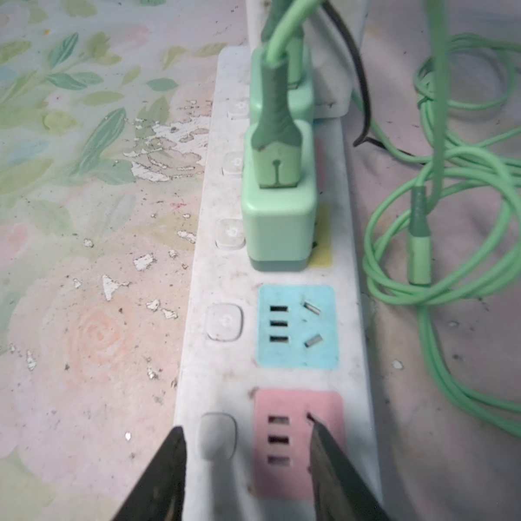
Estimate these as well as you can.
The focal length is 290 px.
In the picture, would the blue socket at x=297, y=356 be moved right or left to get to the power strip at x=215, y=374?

left

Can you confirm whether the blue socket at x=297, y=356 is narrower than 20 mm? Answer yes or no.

no

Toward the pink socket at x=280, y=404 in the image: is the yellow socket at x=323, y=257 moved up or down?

down

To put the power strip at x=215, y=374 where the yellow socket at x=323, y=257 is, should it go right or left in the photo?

right

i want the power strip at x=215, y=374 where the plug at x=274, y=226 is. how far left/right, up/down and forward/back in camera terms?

right by 22 mm, then up by 55 mm, then back by 17 mm

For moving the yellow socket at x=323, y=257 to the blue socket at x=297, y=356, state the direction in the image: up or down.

down

